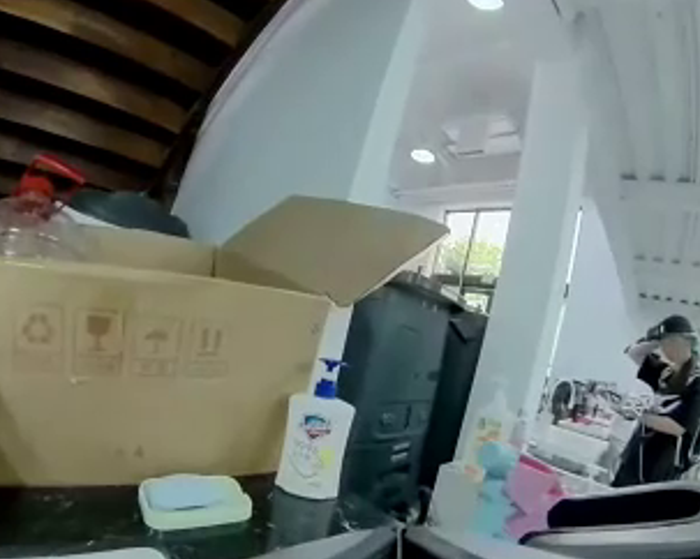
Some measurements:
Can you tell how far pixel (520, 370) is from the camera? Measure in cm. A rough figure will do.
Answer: The camera is 120 cm from pixel (520, 370).
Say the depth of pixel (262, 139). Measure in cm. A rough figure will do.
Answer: Approximately 136 cm.
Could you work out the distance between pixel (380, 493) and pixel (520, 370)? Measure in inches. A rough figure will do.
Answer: Roughly 28 in.
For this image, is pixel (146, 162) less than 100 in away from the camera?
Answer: yes
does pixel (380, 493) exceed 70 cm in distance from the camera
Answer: yes
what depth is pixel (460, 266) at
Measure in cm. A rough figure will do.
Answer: Estimated at 396 cm.
